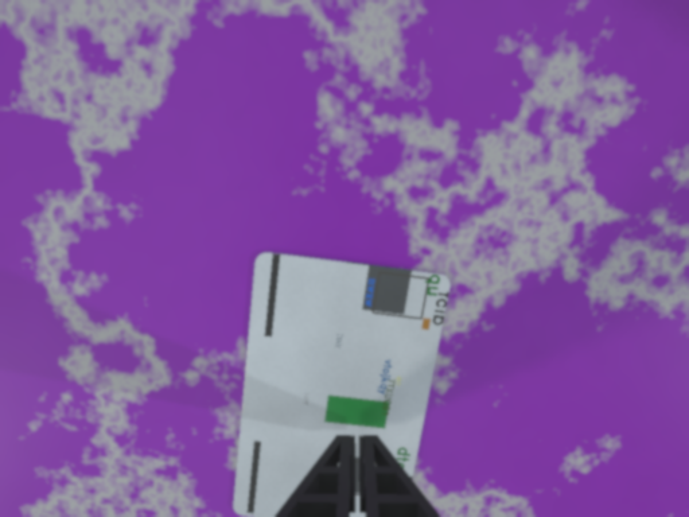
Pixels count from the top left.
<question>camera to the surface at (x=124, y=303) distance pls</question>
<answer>0.140 meters</answer>
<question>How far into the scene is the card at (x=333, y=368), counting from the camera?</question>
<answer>0.144 meters</answer>
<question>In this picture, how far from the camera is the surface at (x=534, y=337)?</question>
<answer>0.144 meters</answer>
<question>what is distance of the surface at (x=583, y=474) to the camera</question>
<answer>0.156 meters</answer>
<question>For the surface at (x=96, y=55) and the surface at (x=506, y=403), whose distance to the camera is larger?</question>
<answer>the surface at (x=506, y=403)</answer>
